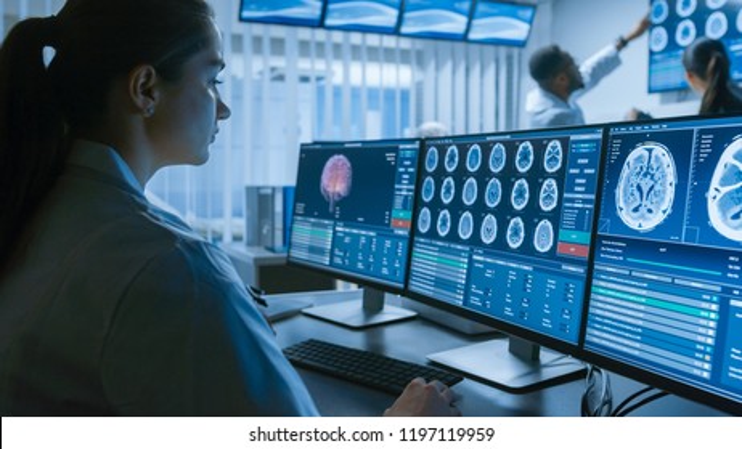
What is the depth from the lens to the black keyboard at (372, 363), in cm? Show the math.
Opposite edges: (288, 346), (448, 386)
Physical span parallel to the image plane ≈ 30.7 cm
Apparent span = √((448 − 288)² + (386 − 346)²) = 165 px
Focal length ≈ 650 px
Depth = focal length × physical span / apparent span = 650 × 30.7 / 165 = 120.9 cm
